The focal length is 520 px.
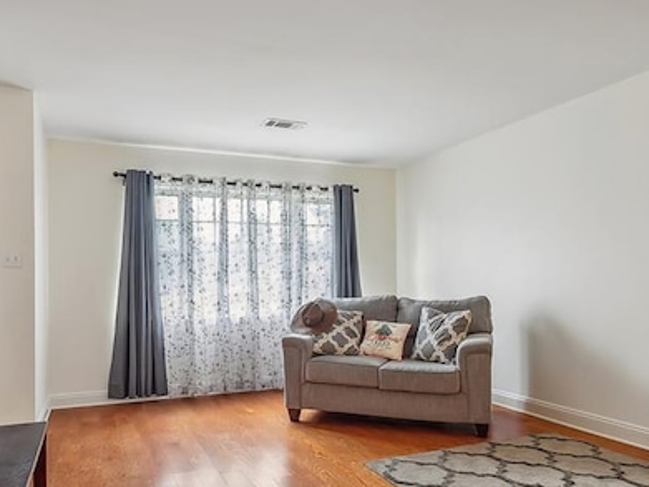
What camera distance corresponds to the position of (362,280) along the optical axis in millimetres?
5666

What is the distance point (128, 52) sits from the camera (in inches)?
113

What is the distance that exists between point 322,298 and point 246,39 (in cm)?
265

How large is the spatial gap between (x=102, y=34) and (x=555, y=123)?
3096mm

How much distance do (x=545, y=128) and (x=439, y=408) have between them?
223 centimetres

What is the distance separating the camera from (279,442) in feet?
10.9

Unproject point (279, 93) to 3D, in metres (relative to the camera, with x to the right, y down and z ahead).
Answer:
(-0.30, -0.97, 3.52)

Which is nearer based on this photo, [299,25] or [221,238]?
[299,25]

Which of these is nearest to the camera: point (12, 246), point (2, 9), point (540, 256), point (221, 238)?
point (2, 9)

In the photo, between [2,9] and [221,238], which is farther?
[221,238]

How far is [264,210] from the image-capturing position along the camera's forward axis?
515 centimetres

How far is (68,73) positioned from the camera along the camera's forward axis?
3128 mm

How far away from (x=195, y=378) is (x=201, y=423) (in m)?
0.89

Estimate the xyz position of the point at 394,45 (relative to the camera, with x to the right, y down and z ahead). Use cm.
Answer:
(36, -103, 284)

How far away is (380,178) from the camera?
232 inches

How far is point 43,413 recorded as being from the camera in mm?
3834

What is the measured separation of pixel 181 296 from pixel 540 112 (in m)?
3.35

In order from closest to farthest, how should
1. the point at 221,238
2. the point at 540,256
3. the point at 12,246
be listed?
the point at 12,246 → the point at 540,256 → the point at 221,238

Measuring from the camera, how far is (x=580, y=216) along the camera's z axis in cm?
373

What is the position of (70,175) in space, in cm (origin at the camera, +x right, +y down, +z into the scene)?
(-221, -58, 452)

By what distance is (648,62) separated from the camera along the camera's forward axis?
10.4 ft

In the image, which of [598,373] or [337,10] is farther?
[598,373]

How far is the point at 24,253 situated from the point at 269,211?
2.37 m
